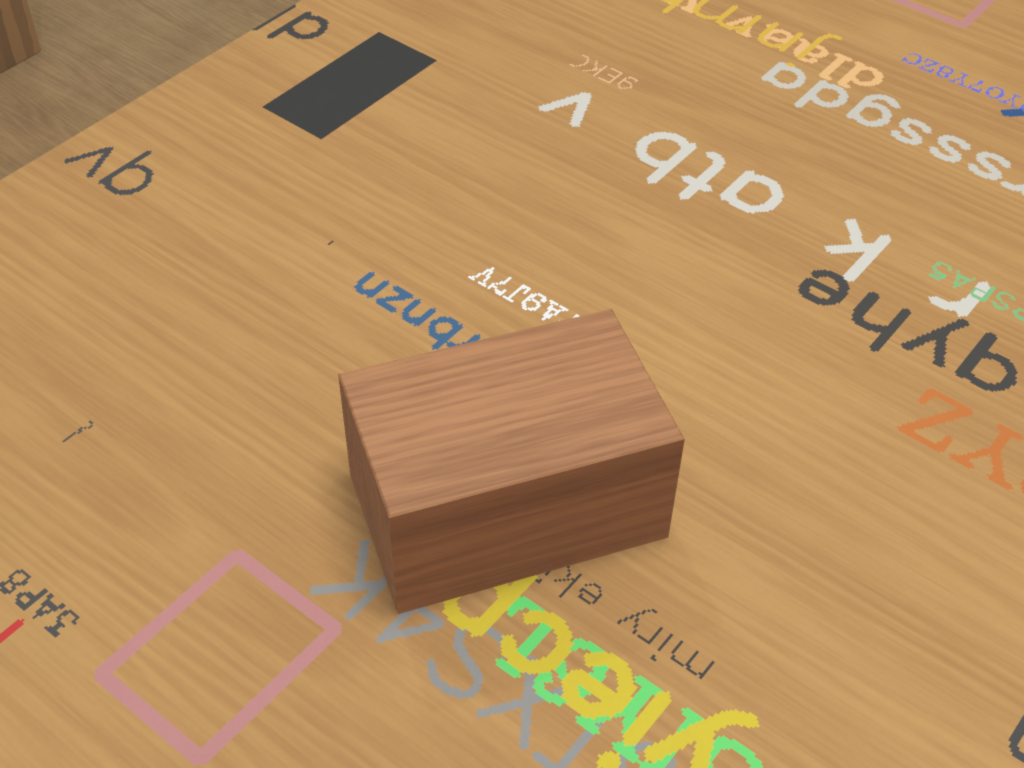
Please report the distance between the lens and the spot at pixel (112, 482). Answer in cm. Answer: Roughly 25.2cm.
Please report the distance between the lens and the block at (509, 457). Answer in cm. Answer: Roughly 22.1cm.
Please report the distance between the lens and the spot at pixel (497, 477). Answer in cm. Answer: Roughly 21.8cm.
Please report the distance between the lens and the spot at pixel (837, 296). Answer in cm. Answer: Roughly 28.8cm.
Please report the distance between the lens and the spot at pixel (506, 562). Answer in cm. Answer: Roughly 23.3cm.
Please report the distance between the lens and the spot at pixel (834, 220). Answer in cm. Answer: Roughly 30.4cm.
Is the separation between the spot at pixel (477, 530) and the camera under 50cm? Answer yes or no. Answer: Yes.
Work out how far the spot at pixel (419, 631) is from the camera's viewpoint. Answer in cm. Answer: I'd estimate 23.1cm.
